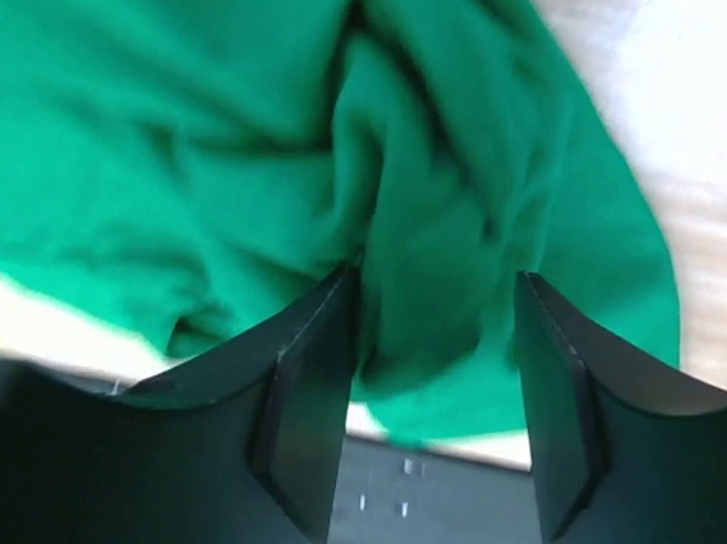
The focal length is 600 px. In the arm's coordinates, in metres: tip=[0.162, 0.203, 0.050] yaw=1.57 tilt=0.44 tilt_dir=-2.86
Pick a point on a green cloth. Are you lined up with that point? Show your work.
Green cloth: pixel (251, 70)
Going straight down, the gripper lands at: (437, 269)
Offset right in the picture: about -0.049 m
Offset up in the picture: about 0.048 m
Picture right, in the arm's axes = (cos(yaw), sin(yaw)) = (cos(1.57), sin(1.57)) = (0.001, 1.000)
Picture up, in the arm's axes = (-sin(yaw), cos(yaw)) = (-1.000, 0.001)
Move = offset right * picture right + offset up * picture up = -0.049 * (0.001, 1.000) + 0.048 * (-1.000, 0.001) = (-0.048, -0.049) m
New position = tip + move = (0.162, 0.203) + (-0.048, -0.049) = (0.114, 0.154) m
Length of the move = sqrt((-0.048)^2 + (-0.049)^2) = 0.069 m
Lined up (within 0.02 m)? 0.069 >= 0.02, so no
